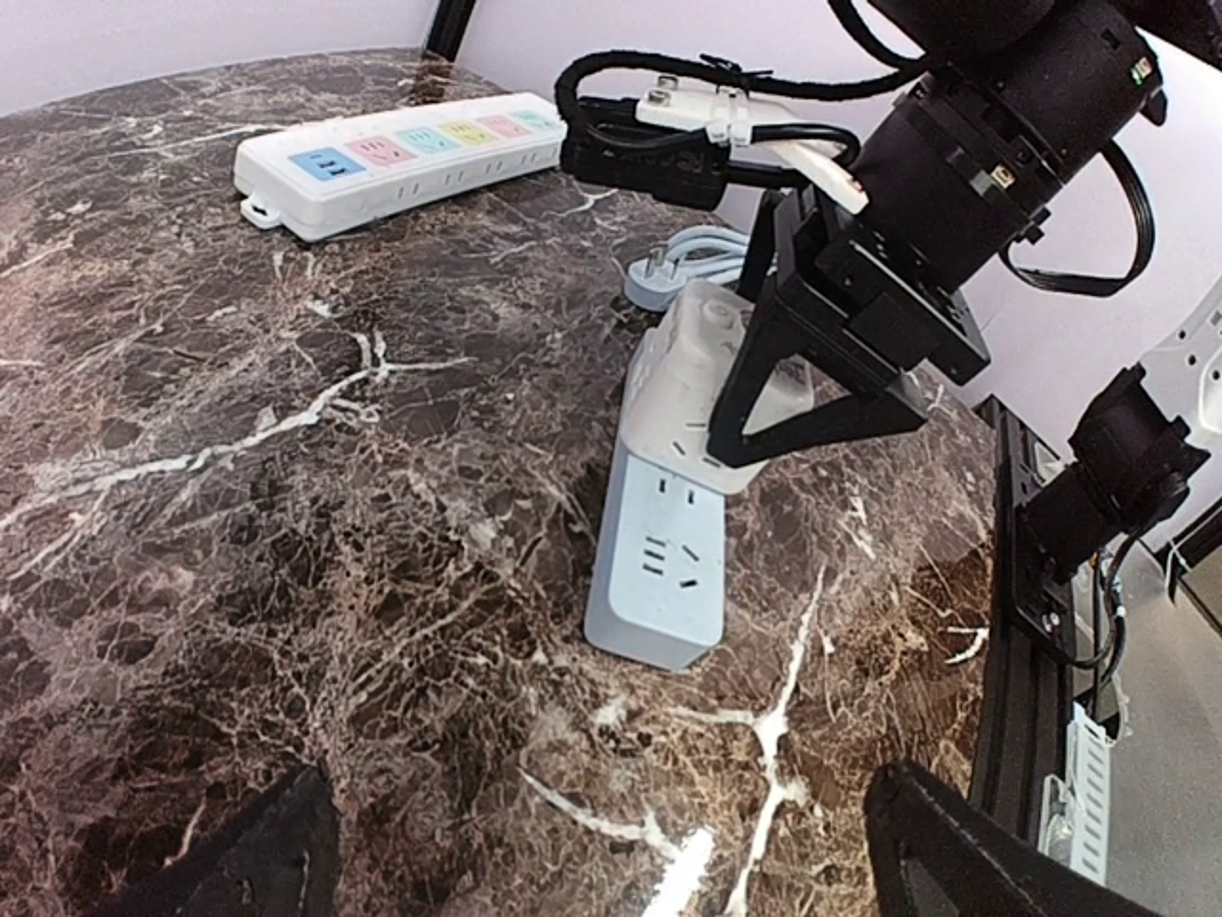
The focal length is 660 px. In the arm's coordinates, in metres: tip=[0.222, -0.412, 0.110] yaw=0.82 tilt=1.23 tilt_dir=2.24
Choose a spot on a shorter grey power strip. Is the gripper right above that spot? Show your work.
Shorter grey power strip: at (655, 612)
Going straight down, the gripper lands at: (470, 879)
Error right in the picture ≈ 0.048 m
Error up in the picture ≈ 0.088 m
Picture right, in the arm's axes = (cos(yaw), sin(yaw)) = (cos(0.82), sin(0.82)) = (0.682, 0.731)
Picture up, in the arm's axes = (-sin(yaw), cos(yaw)) = (-0.731, 0.682)
Move = error right × picture right + error up × picture up = 0.048 × (0.682, 0.731) + 0.088 × (-0.731, 0.682) = (-0.032, 0.095) m
New position = tip + move = (0.222, -0.412) + (-0.032, 0.095) = (0.190, -0.317) m
Distance to move = √((-0.032)² + 0.095²) = 0.100 m
Lined up (within 0.02 m)? 0.100 ≥ 0.02, so no
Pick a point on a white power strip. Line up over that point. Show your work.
White power strip: at (319, 180)
Going straight down, the gripper lands at: (470, 879)
Error right in the picture ≈ -0.132 m
Error up in the picture ≈ 0.287 m
Picture right, in the arm's axes = (cos(yaw), sin(yaw)) = (cos(0.82), sin(0.82)) = (0.682, 0.731)
Picture up, in the arm's axes = (-sin(yaw), cos(yaw)) = (-0.731, 0.682)
Move = error right × picture right + error up × picture up = -0.132 × (0.682, 0.731) + 0.287 × (-0.731, 0.682) = (-0.300, 0.099) m
New position = tip + move = (0.222, -0.412) + (-0.300, 0.099) = (-0.078, -0.313) m
Distance to move = √((-0.300)² + 0.099²) = 0.316 m
Already lined up (within 0.02 m)? 0.316 ≥ 0.02, so no
